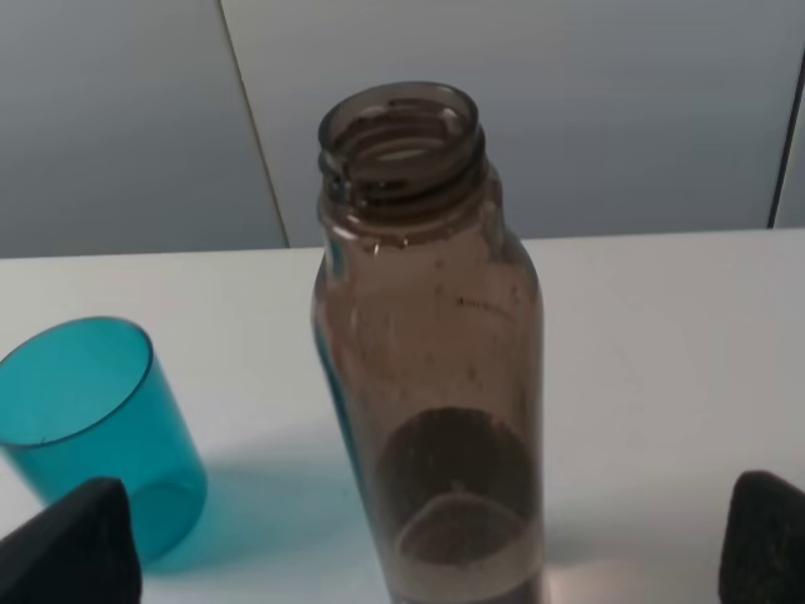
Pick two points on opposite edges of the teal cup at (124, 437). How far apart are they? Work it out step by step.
True span: about 6.2 cm
Edges: (26, 480), (180, 414)
Apparent span = sqrt((180 - 26)^2 + (480 - 414)^2) = 168 px
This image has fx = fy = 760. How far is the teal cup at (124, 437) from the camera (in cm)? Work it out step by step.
Distance = focal length * true span / apparent span = 760 * 6.2 / 168 = 28.0 cm
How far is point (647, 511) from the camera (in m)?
0.328
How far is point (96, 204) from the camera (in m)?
0.662
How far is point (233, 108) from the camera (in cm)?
58.4
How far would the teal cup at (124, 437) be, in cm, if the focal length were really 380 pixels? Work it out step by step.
Distance = focal length * true span / apparent span = 380 * 6.2 / 168 = 14.0 cm
